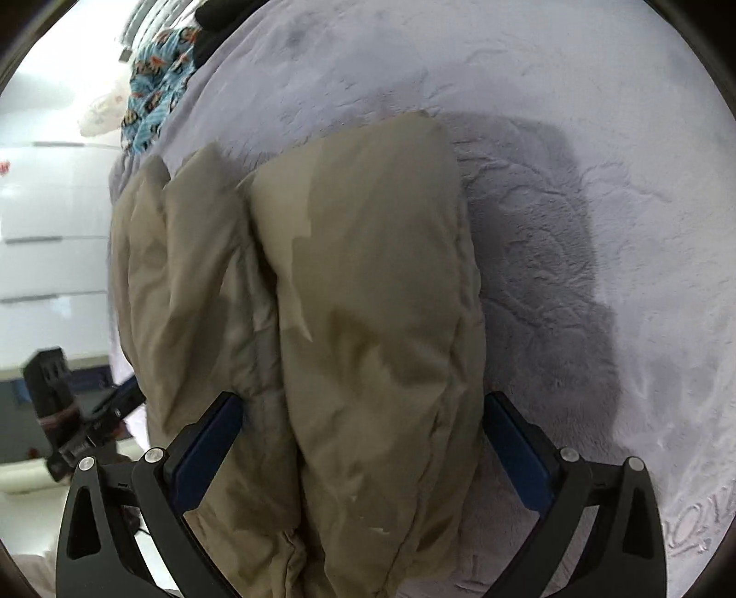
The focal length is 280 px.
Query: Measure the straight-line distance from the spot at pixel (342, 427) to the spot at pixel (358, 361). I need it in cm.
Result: 2.2 cm
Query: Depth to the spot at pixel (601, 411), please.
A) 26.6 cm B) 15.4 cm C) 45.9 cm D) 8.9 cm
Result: D) 8.9 cm
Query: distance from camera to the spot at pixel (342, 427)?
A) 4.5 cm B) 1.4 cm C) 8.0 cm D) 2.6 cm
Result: C) 8.0 cm
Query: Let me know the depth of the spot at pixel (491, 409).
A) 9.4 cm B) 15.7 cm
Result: A) 9.4 cm
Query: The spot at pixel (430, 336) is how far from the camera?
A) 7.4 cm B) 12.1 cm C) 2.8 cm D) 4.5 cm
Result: A) 7.4 cm
